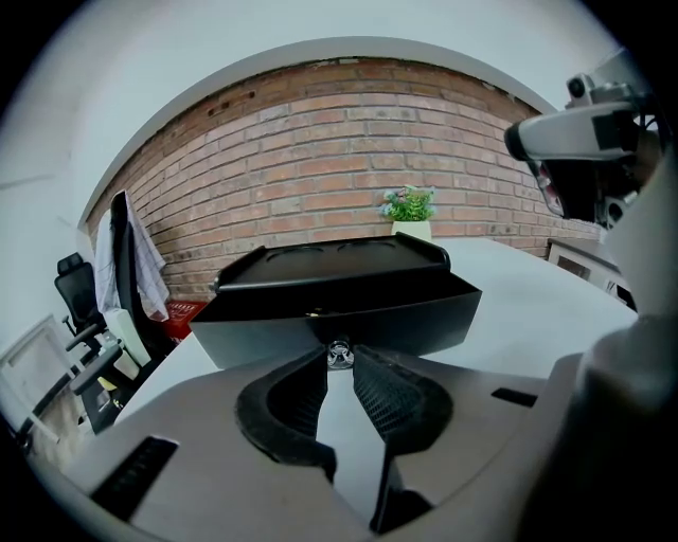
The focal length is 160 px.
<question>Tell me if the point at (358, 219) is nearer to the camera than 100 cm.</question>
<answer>Yes</answer>
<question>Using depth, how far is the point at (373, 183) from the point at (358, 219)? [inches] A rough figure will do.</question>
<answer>5 in</answer>
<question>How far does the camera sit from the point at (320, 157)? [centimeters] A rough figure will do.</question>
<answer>47 cm</answer>
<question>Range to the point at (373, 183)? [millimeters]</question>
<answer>496 mm</answer>
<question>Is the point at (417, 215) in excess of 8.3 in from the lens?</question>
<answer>Yes</answer>
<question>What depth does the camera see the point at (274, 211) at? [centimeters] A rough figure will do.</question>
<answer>54 cm</answer>
